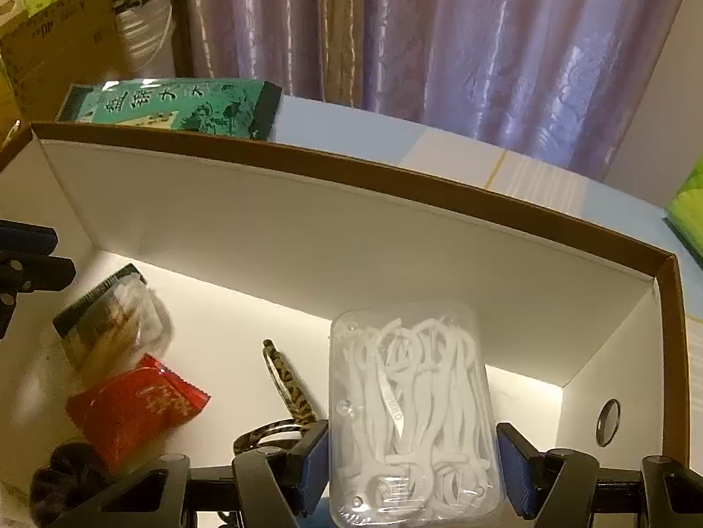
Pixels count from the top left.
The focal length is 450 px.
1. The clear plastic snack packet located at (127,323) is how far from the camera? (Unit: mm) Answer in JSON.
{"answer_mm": 211}
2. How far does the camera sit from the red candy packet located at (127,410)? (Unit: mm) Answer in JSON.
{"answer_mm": 180}
